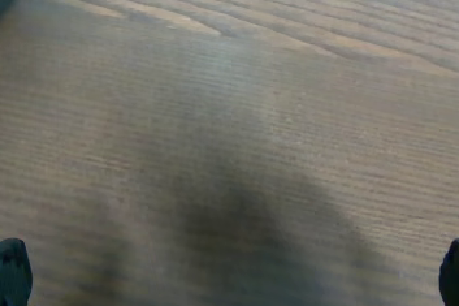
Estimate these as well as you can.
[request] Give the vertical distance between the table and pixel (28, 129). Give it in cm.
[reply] 0.0 cm
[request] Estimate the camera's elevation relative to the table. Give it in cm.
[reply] 17.6 cm
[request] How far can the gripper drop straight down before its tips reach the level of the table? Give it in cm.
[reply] 8.1 cm
